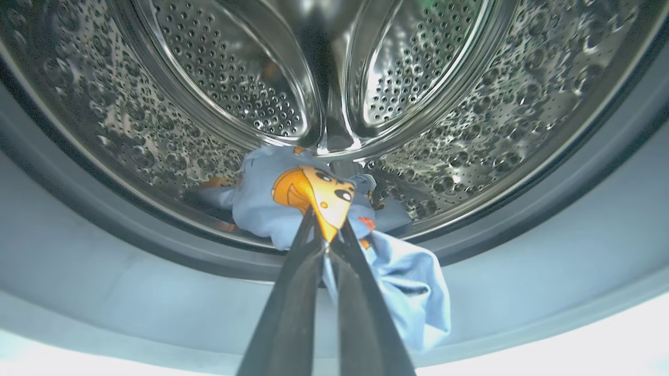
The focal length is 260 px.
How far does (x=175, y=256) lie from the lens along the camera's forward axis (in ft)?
0.617

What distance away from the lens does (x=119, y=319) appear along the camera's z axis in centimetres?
14.0

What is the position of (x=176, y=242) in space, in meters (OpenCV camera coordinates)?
(-0.118, 0.045, 0.191)

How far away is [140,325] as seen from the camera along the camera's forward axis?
0.146 m

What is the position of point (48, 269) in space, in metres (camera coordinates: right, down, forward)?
(-0.144, 0.044, 0.121)

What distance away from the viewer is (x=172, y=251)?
0.617ft

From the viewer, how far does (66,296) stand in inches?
4.84

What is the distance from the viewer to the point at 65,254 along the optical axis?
0.131 meters

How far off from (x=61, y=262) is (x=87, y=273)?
14 mm

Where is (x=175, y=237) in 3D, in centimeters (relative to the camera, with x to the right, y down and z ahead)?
(-11.9, 4.2, 19.1)

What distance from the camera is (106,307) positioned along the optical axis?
137 mm

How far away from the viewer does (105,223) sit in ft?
0.530

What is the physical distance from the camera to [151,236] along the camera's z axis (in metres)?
0.181
